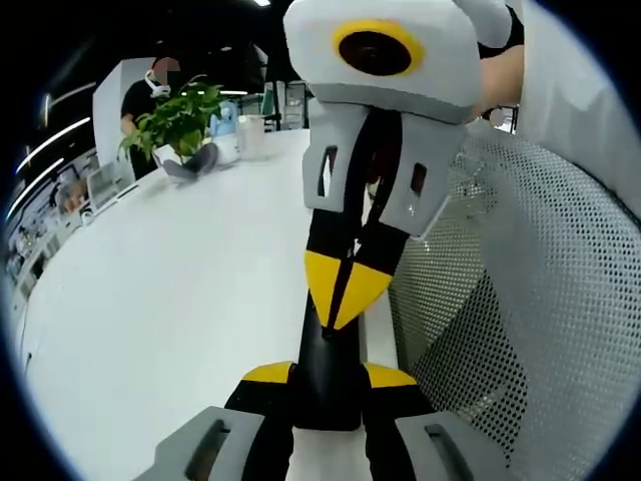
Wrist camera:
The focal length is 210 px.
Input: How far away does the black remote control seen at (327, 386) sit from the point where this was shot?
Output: 97 mm
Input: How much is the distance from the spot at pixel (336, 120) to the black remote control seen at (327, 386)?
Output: 134 mm
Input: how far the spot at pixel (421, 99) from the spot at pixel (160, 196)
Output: 605 mm
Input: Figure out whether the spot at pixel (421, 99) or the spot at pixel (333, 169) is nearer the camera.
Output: the spot at pixel (421, 99)
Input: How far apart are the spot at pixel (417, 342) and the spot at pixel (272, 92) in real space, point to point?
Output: 1906 mm
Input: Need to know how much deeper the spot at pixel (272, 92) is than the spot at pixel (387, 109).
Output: 1200 mm
